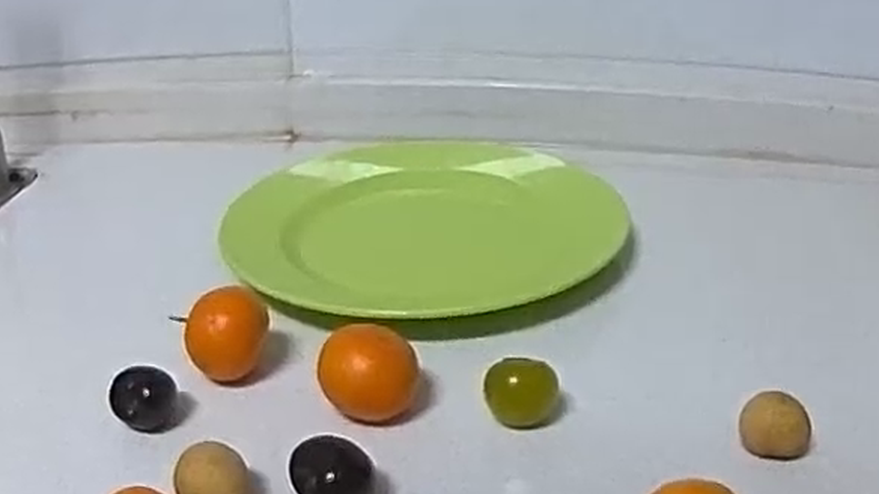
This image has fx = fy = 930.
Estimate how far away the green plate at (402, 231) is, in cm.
49.5
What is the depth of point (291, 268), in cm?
44.6
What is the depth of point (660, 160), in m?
0.623
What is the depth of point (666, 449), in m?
0.355
